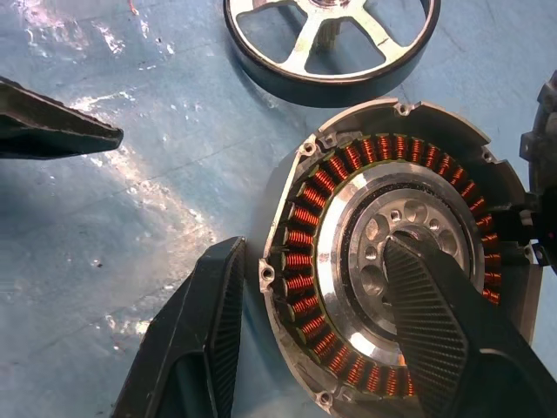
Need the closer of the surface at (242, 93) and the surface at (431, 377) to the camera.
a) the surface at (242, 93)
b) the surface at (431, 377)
b)

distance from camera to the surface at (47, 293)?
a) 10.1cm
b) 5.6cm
a)

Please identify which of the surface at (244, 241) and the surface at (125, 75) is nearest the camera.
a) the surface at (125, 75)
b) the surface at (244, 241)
b)

